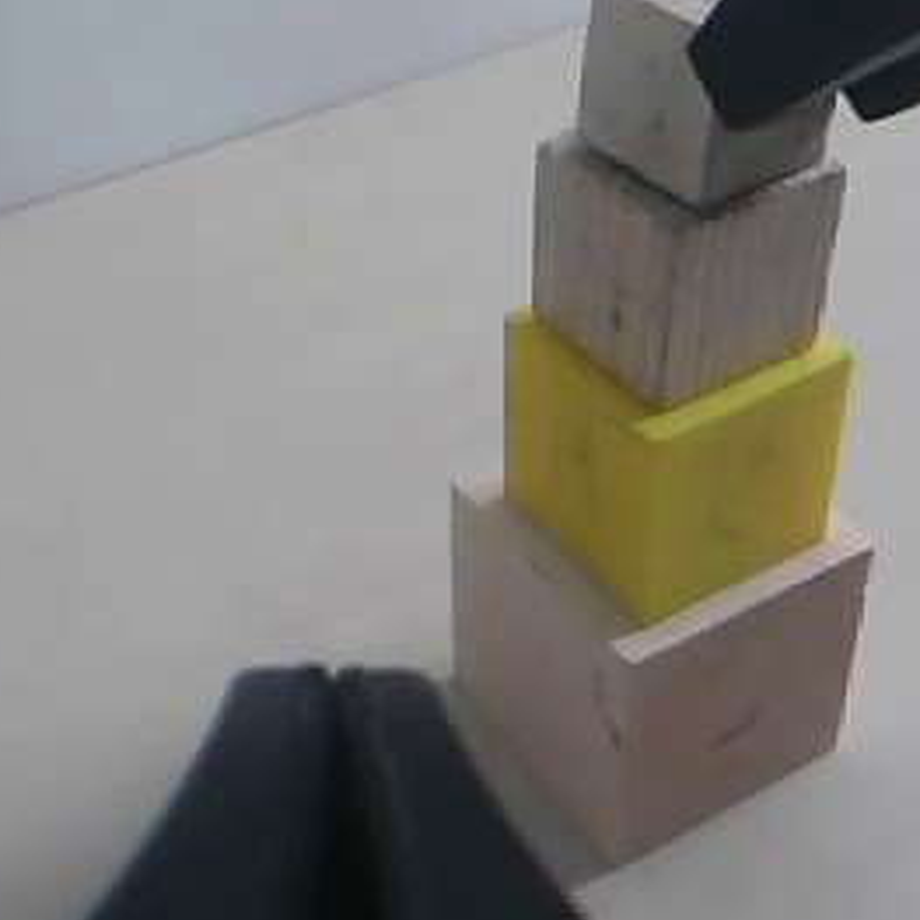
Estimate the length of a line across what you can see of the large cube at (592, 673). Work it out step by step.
True span ~ 10.0 cm
Edges: (454, 653), (845, 711)
Span in pixels = sqrt((845 - 454)**2 + (711 - 653)**2) = 395 px
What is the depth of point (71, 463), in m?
0.553
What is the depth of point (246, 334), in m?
0.605
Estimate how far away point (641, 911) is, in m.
0.417
